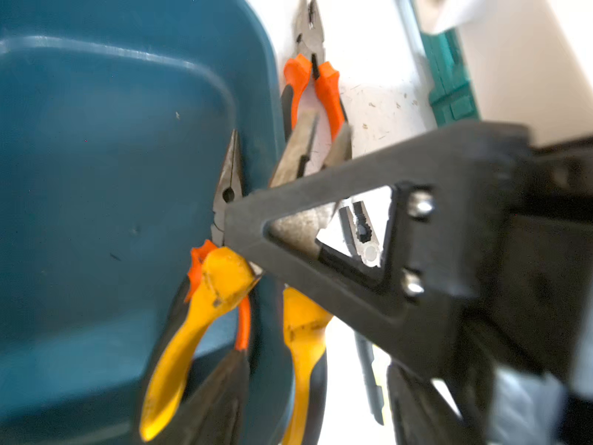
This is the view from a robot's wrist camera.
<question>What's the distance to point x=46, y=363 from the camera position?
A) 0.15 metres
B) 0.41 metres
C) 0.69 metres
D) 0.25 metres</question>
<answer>A</answer>
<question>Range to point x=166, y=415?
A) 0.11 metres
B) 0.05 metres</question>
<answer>A</answer>
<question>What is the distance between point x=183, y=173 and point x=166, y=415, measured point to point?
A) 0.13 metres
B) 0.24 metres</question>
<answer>A</answer>
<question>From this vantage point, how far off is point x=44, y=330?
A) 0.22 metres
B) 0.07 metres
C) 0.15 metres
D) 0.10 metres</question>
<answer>C</answer>
